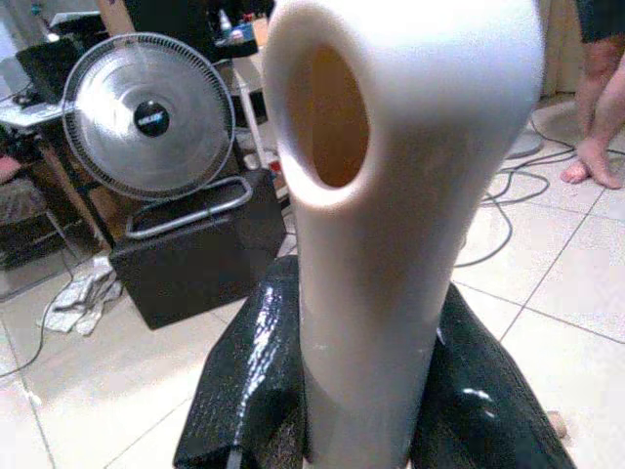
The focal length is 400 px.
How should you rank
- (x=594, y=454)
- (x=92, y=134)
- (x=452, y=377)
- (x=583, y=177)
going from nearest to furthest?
(x=452, y=377), (x=594, y=454), (x=92, y=134), (x=583, y=177)

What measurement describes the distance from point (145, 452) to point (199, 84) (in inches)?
35.01

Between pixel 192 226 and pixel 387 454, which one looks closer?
pixel 387 454

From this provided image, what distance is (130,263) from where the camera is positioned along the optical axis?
41.68 inches

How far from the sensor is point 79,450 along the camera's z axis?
907 mm

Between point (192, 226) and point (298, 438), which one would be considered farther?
point (192, 226)

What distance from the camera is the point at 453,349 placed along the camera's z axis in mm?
62

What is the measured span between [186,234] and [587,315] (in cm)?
101.3

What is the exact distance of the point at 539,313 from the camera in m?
0.963

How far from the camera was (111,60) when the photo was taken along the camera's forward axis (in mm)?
981

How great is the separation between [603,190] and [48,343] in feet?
6.018

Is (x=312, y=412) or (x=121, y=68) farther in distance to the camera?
(x=121, y=68)

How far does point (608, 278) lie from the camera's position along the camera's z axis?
1.005 m

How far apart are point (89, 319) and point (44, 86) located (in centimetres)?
72.7

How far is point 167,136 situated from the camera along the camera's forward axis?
3.362 ft

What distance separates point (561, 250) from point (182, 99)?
1.111 m

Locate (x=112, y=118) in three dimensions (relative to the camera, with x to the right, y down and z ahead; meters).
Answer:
(-0.505, -0.291, 0.985)

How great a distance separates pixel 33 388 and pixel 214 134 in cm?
84.9

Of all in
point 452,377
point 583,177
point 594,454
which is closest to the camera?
point 452,377

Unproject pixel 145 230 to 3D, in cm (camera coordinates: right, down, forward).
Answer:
(-46.7, -1.6, 108.6)

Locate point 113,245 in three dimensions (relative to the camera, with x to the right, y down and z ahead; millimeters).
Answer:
(-588, 29, 1156)

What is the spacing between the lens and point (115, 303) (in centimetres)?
131.9

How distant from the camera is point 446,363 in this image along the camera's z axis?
0.061m
